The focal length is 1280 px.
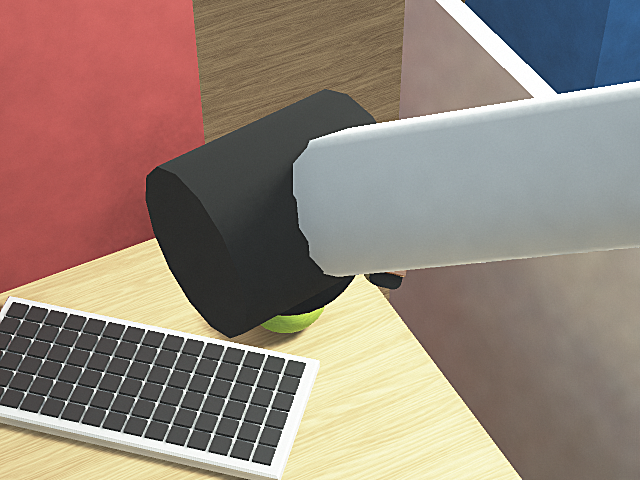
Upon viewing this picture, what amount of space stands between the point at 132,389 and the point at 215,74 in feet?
5.463

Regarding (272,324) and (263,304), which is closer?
(263,304)

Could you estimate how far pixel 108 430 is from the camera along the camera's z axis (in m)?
1.088

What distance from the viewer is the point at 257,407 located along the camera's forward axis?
1.101m

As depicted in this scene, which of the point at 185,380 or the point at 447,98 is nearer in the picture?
the point at 185,380

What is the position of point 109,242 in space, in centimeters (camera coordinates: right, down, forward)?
(-27.4, 0.3, 166.8)

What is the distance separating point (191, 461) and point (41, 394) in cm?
15.0

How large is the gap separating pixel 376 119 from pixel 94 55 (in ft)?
3.943

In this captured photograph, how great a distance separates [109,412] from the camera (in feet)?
3.602

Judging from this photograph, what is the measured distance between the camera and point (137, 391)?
1114 millimetres

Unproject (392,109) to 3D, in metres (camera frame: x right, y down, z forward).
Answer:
(0.149, -0.268, 2.626)

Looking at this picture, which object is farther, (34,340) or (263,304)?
(34,340)

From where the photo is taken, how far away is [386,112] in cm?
262.0

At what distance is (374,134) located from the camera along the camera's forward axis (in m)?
0.437

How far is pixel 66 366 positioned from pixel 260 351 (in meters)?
0.172

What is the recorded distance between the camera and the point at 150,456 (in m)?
1.083

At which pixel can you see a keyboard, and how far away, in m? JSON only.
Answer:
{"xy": [151, 389], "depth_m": 1.115}

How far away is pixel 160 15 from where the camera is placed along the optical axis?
1470mm
